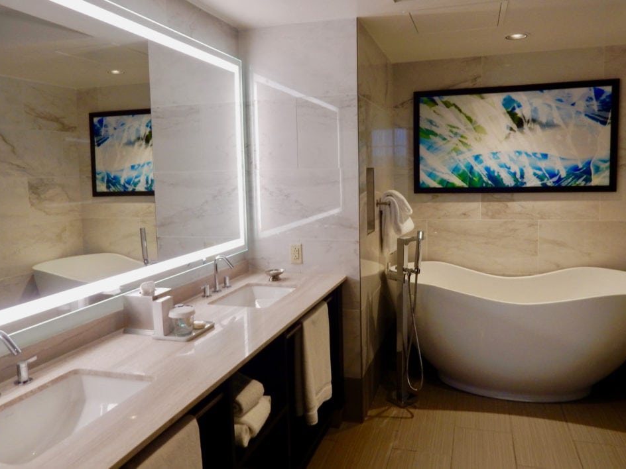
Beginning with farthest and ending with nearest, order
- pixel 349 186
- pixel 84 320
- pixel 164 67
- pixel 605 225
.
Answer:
1. pixel 605 225
2. pixel 349 186
3. pixel 164 67
4. pixel 84 320

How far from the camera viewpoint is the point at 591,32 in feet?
11.0

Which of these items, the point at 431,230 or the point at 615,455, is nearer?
the point at 615,455

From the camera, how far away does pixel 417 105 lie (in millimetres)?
4057

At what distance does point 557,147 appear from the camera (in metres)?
3.83

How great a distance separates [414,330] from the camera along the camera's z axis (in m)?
3.38

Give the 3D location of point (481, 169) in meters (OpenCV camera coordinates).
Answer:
(1.23, -0.47, 3.99)

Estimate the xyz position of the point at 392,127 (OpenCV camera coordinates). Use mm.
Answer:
(592, -793, 4056)

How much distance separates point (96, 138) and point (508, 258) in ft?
9.95

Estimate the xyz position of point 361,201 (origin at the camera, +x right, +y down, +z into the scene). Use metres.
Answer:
(0.27, -0.19, 3.07)

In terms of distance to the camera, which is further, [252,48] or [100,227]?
[252,48]

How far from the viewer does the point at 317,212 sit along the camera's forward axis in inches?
122

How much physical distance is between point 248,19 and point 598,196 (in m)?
2.65

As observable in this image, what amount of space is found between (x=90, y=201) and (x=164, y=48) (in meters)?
0.87

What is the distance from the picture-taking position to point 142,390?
1.56 meters

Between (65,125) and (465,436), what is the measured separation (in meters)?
2.46

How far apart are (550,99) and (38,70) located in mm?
3266

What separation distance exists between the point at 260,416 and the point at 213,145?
60.6 inches

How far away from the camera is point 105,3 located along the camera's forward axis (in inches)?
82.0

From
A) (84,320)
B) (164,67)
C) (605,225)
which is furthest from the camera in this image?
(605,225)

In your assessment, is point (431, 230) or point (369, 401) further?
point (431, 230)

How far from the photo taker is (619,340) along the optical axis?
3086mm

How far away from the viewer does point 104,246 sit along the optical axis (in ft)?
7.01
